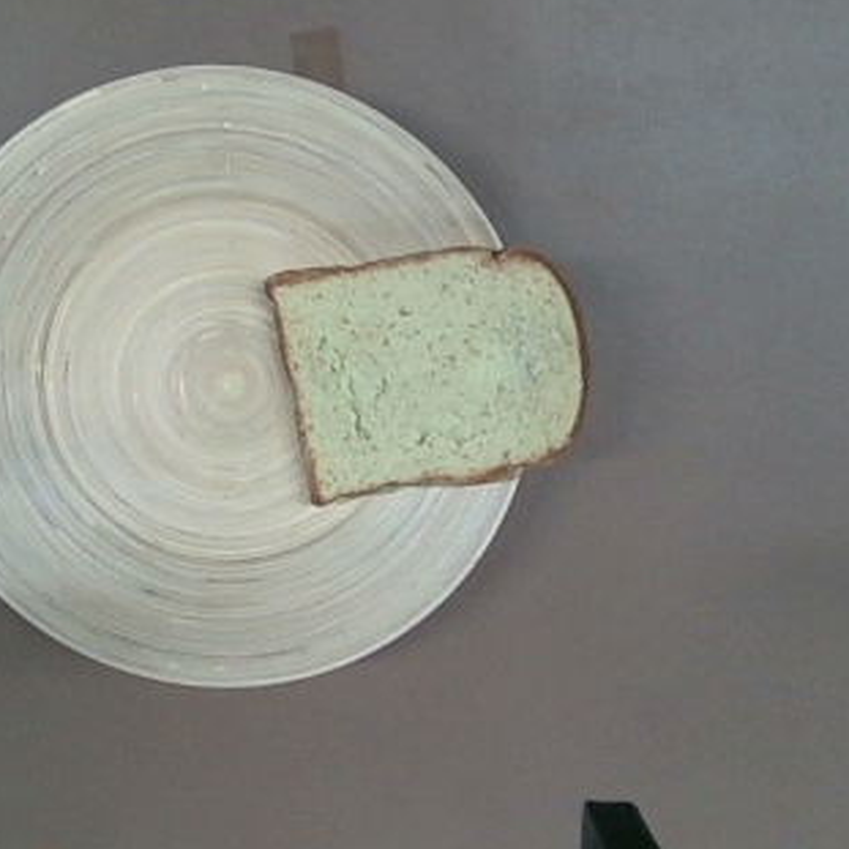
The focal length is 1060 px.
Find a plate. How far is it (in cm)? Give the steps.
Location: (88, 389)
Opposite edges: (182, 69), (229, 687)
Apparent size = sqrt((229 - 182)^2 + (687 - 69)^2) = 620 px
Real size: about 30.3 cm
Distance = focal length * real size / apparent size = 1060 * 30.3 / 620 = 51.8 cm
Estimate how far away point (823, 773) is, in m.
0.57
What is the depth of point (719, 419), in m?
0.54
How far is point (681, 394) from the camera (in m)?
0.54
